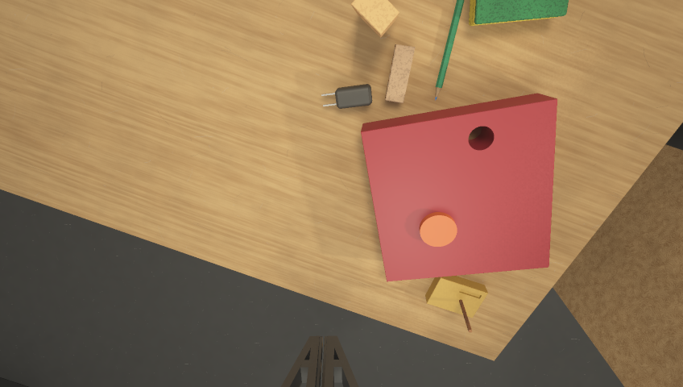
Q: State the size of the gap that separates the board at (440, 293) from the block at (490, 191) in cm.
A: 2.5 centimeters
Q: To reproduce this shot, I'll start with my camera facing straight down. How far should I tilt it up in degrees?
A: 24°
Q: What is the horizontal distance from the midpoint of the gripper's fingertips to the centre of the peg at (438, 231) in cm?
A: 13.7 centimeters
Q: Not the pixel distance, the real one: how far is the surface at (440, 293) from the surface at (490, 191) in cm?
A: 18.7 centimeters
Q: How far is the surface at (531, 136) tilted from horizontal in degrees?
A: 0°
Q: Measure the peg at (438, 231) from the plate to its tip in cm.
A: 0.9 centimeters
